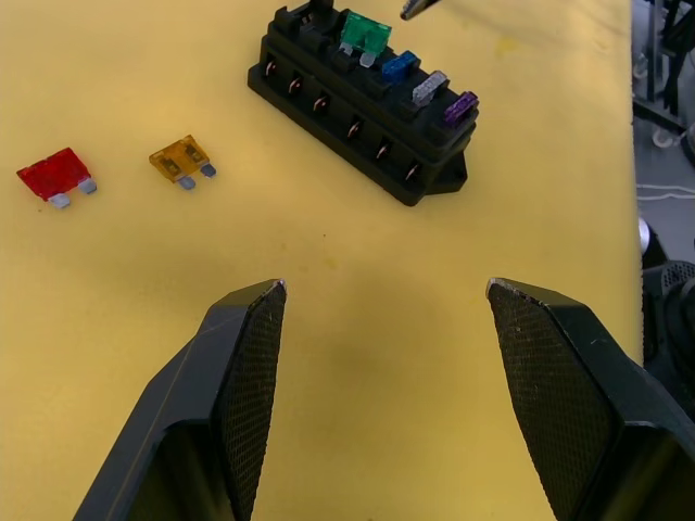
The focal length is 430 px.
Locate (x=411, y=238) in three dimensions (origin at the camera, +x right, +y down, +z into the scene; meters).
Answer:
(0.026, -0.008, 0.178)

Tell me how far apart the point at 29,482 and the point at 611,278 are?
0.225 meters

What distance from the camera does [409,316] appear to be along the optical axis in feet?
0.526

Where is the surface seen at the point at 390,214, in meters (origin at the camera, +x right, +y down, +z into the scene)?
(0.018, -0.018, 0.182)

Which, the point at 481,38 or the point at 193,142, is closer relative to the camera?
the point at 193,142

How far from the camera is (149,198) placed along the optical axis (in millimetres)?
161

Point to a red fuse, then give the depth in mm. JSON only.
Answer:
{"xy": [54, 176], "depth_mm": 147}

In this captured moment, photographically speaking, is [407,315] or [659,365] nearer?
[407,315]

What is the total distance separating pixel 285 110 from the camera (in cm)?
19.1

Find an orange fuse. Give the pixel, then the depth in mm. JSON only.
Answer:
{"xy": [181, 160], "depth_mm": 164}

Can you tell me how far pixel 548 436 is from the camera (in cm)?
7.1

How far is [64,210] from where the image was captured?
0.151 metres

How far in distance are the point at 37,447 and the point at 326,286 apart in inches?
3.87

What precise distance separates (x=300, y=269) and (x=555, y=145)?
0.158 meters

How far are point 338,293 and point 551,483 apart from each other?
99 millimetres

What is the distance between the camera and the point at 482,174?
8.05 inches

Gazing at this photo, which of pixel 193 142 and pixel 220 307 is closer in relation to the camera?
pixel 220 307

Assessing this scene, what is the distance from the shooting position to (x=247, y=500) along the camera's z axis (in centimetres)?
6.6

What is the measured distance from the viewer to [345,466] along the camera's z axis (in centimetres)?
13.1
